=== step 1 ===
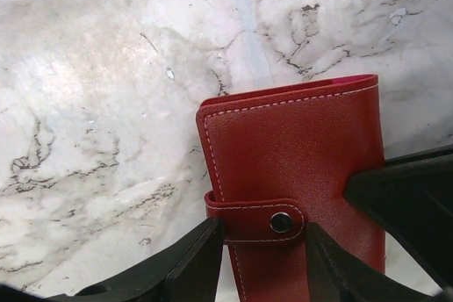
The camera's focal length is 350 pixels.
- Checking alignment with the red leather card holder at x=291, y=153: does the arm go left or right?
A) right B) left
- A
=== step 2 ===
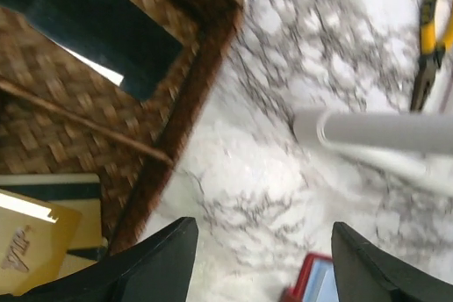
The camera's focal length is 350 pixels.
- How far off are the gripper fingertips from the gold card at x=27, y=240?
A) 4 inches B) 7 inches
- B
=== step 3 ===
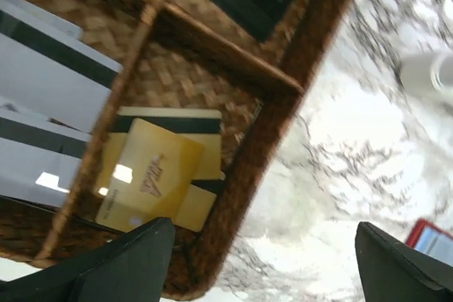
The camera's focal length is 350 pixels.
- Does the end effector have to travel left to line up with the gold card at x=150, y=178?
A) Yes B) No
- A
